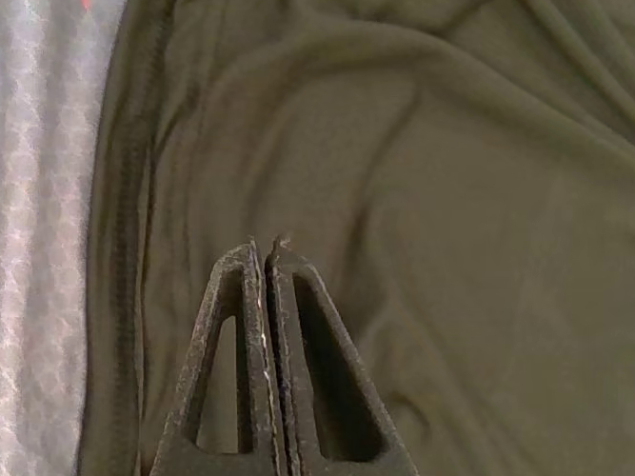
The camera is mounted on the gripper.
Pixel [184, 247] sits 21.0 centimetres from the camera.
Of pixel [463, 146] and pixel [69, 153], nearest the camera position is pixel [69, 153].
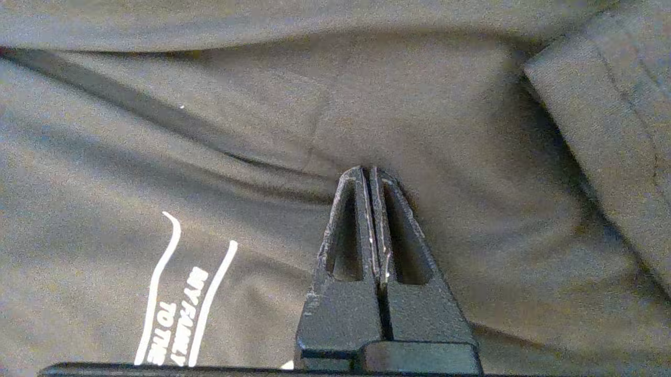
Pixel [74, 241] sits 14.2 centimetres from the camera.
Of pixel [104, 98] and pixel [349, 45], nearest the camera position is pixel [349, 45].
